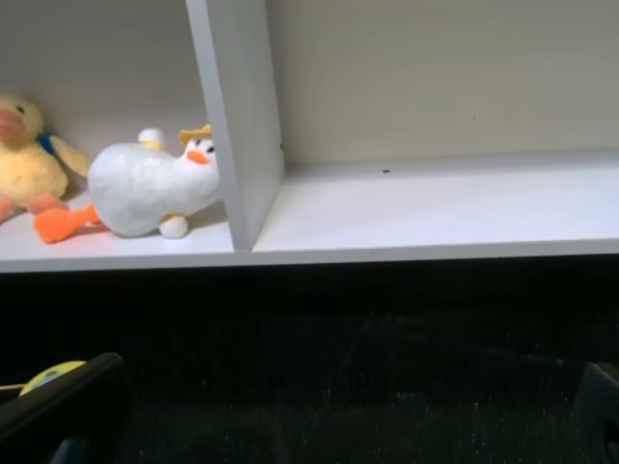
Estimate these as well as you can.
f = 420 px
Which of the two gets the larger horizontal pixel coordinate, the white plush duck at (154, 187) or the yellow plush duck at (27, 175)?
=> the white plush duck
Printed on a clear overhead transparency and flipped over, which side of the yellow plush duck at (27, 175) would the white plush duck at (154, 187) show up on, right or left?
=> left
